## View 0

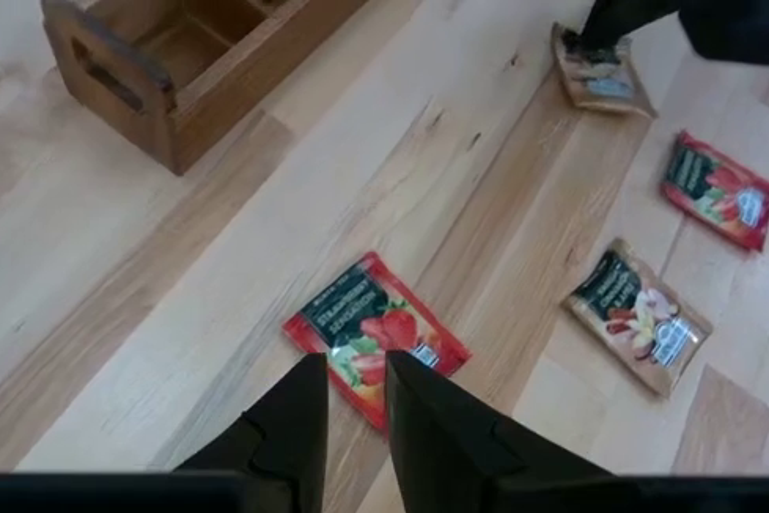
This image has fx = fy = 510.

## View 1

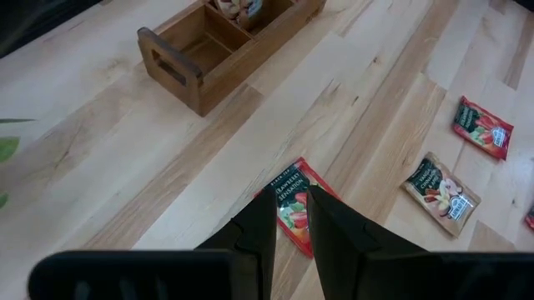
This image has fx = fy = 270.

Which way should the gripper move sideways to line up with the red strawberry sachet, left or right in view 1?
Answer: Right.
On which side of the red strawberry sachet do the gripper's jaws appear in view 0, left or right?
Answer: Left.
